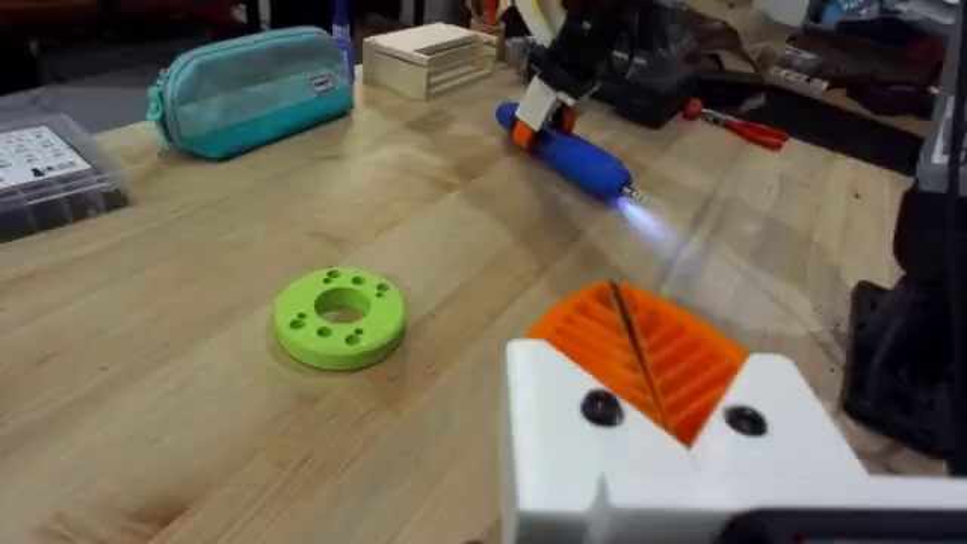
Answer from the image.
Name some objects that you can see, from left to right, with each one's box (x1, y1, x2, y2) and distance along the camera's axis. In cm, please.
clear plastic box: [0, 115, 128, 243], 42.9 cm
teal pencil case: [147, 27, 352, 159], 54.9 cm
green round disc: [273, 267, 405, 370], 39.4 cm
wooden box: [363, 23, 496, 100], 73.0 cm
red pliers: [683, 98, 790, 151], 82.3 cm

